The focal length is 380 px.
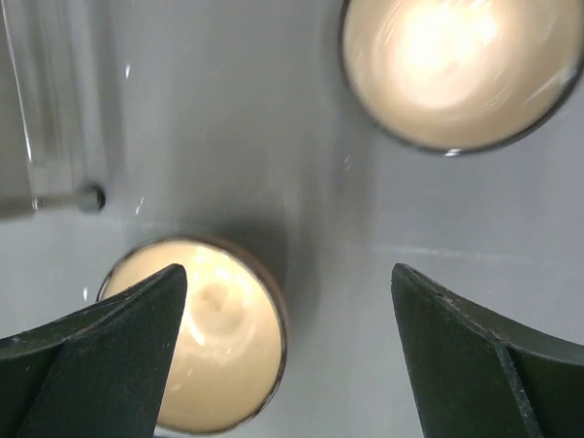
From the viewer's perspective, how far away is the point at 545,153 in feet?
0.803

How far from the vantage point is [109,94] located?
0.296 meters

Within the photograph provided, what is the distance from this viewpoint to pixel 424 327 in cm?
11.1

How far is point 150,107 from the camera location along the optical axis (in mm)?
291

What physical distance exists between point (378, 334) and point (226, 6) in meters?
0.263

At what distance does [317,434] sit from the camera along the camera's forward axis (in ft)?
0.984

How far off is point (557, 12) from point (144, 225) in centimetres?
29.7

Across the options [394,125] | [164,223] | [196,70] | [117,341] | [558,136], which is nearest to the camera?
[117,341]

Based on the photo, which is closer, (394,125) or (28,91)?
(394,125)

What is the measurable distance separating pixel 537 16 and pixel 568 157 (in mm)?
100

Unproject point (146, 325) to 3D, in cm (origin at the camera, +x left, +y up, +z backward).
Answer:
(4.1, -3.0, -10.8)

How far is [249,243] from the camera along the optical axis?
0.952 ft

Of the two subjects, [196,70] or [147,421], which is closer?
[147,421]

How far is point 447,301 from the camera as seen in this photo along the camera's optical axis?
0.102 meters

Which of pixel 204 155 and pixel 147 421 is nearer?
pixel 147 421

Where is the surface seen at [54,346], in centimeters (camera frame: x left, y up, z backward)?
(4.5, -2.4, -7.2)

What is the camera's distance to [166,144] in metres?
0.293

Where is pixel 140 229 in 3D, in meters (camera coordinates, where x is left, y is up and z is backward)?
(0.122, -0.009, -0.306)

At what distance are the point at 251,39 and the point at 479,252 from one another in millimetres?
220

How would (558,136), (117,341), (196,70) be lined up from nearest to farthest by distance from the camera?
(117,341) < (558,136) < (196,70)

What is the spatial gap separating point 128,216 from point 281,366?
0.567ft

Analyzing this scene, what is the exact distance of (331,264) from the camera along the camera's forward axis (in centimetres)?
28.1

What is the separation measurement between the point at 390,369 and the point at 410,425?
4.8 centimetres
